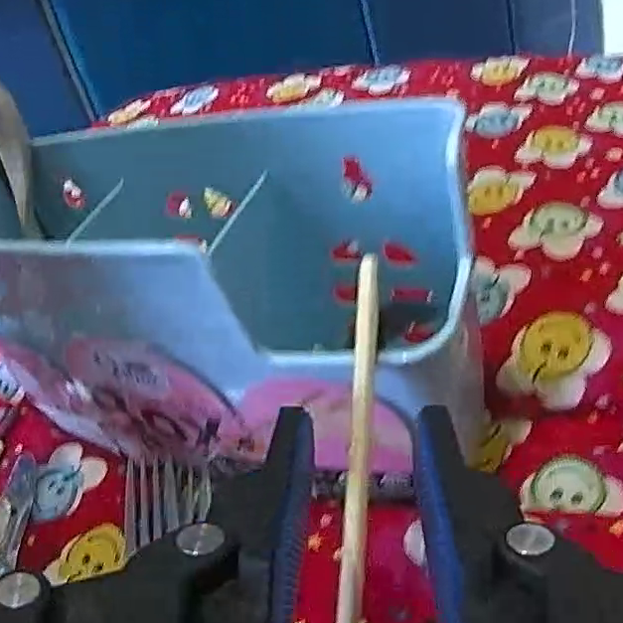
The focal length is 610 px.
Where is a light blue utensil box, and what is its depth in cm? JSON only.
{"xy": [183, 300], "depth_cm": 14.2}
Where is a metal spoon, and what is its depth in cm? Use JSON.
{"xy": [11, 138], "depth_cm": 20.6}
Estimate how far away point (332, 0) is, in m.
0.896
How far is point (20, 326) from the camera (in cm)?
18.3
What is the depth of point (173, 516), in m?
0.192
